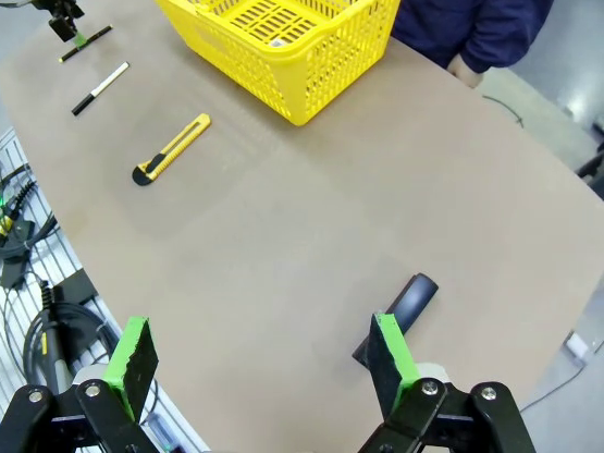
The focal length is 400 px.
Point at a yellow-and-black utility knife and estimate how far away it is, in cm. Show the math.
Pixel: (172, 148)
Edges: (135, 182), (211, 120)
Size in pixels = sqrt((211 - 135)**2 + (182 - 120)**2) = 98 px
Actual size ~ 14.4 cm
Distance from the camera = focal length * actual size / size in pixels = 400 * 14.4 / 98 = 58.8 cm
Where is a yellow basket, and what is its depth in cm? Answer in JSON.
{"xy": [278, 7], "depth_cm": 65.8}
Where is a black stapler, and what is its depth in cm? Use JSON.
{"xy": [414, 298], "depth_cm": 37.9}
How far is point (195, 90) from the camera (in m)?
0.617
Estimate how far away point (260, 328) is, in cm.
45.1
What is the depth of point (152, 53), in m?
0.678
